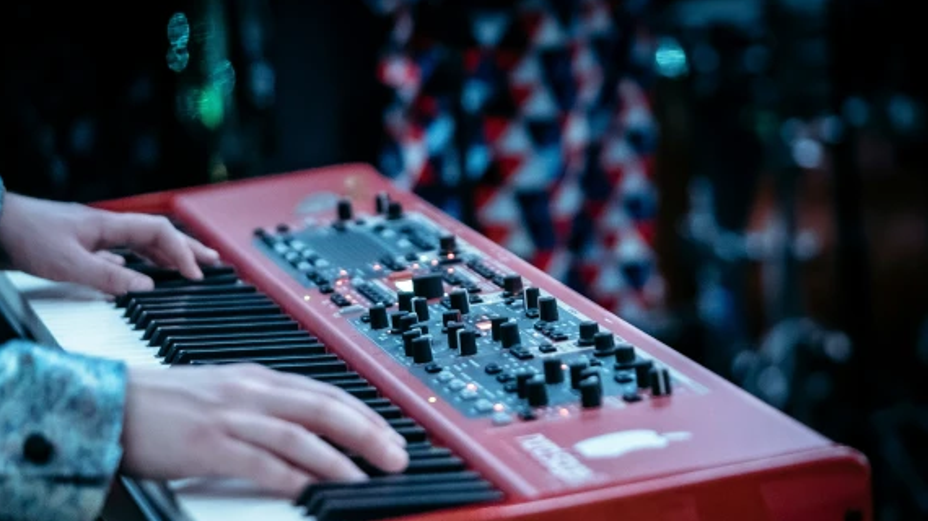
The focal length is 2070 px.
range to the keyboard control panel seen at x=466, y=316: 1.36 m
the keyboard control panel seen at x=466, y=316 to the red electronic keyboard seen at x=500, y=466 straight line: 0.24 m
